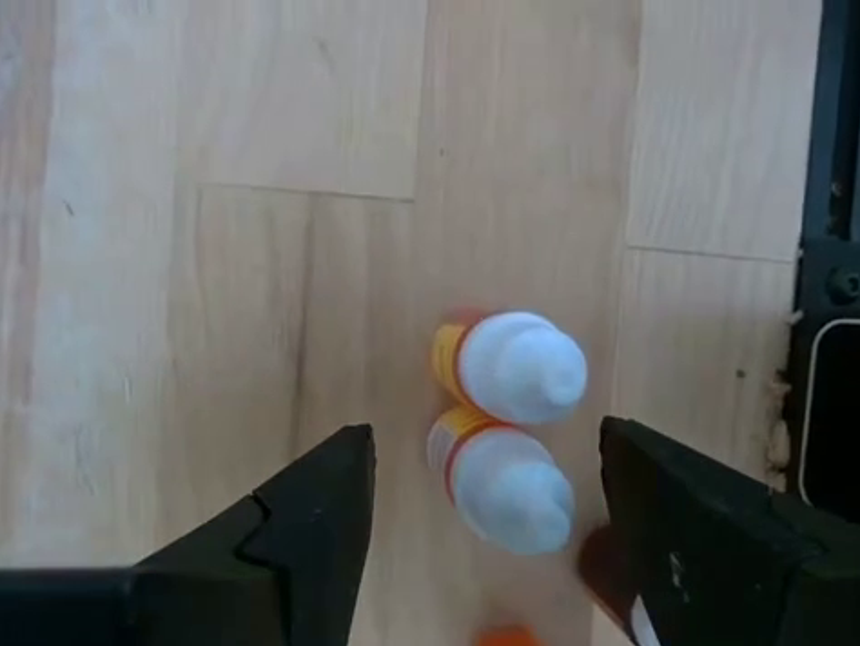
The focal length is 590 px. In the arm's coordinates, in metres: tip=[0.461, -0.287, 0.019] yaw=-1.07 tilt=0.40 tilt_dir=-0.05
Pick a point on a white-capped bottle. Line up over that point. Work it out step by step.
White-capped bottle: pixel (507, 487)
Where the gripper would land: (483, 435)
Error right in the image ≈ -0.004 m
Error up in the image ≈ -0.003 m
Image right, in the arm's axes = (cos(yaw), sin(yaw)) = (cos(-1.07), sin(-1.07)) = (0.480, -0.877)
Image up, in the arm's axes = (-sin(yaw), cos(yaw)) = (0.877, 0.480)
Move = error right * image right + error up * image up = -0.004 * (0.480, -0.877) + (-0.003) * (0.877, 0.480) = (-0.005, 0.002) m
Target = tip + move = (0.461, -0.287) + (-0.005, 0.002) = (0.456, -0.285) m
Distance to move = sqrt((-0.005)^2 + 0.002^2) = 0.005 m
Lined up to begin with (within 0.02 m)? 0.005 < 0.02, so yes
